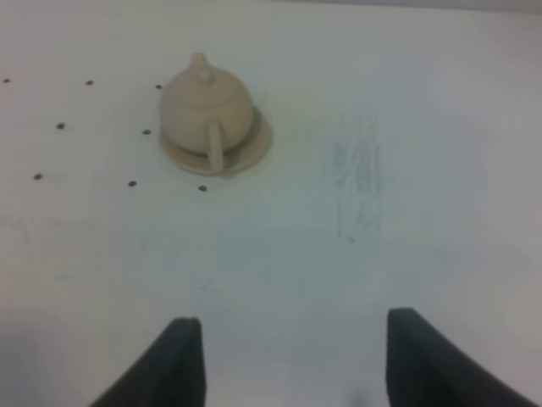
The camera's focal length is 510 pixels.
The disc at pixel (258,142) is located 38.6 cm from the end effector's fingertips.
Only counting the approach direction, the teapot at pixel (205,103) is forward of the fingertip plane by 34.5 cm.
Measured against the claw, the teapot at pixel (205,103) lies left.
